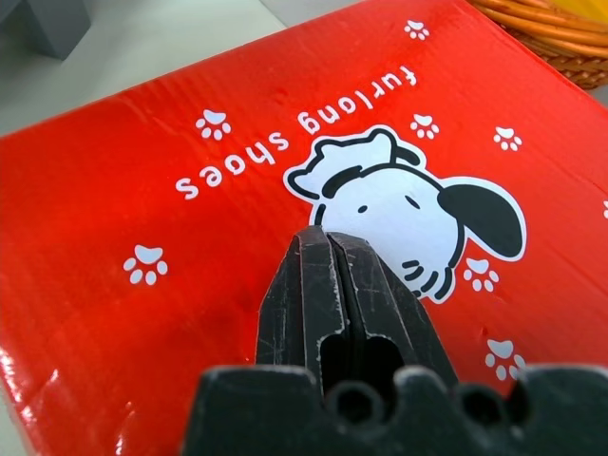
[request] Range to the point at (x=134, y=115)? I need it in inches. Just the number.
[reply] 4.9
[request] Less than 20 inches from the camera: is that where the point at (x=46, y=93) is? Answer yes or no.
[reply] yes
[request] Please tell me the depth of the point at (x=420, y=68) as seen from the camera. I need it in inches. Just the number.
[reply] 6.0
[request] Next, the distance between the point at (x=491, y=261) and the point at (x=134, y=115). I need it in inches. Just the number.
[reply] 4.9
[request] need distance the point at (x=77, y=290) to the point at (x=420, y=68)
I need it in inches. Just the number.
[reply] 5.8
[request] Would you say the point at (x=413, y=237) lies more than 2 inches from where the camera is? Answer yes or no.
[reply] yes
